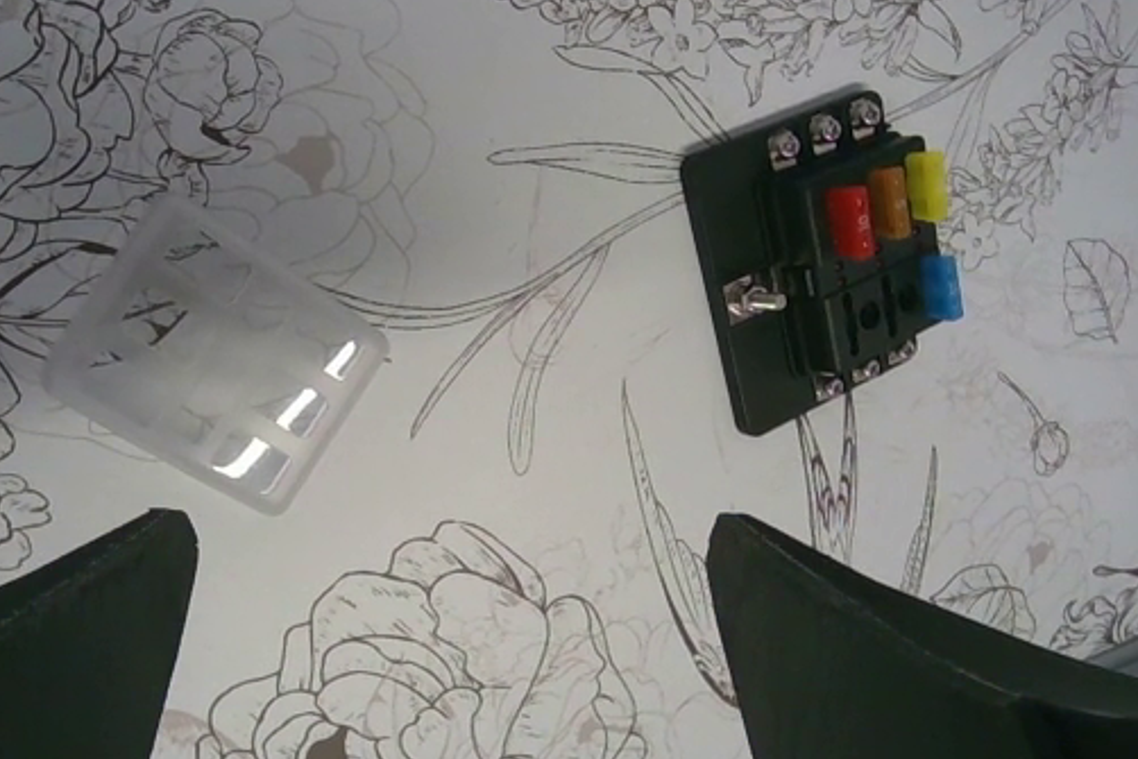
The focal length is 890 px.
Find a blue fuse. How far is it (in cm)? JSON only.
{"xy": [939, 270], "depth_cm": 25.3}
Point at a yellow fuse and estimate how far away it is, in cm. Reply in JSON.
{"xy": [923, 164], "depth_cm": 24.3}
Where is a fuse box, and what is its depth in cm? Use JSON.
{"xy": [817, 205], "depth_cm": 23.9}
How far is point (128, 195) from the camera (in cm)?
19.3
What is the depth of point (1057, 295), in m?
0.312
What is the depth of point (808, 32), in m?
0.251
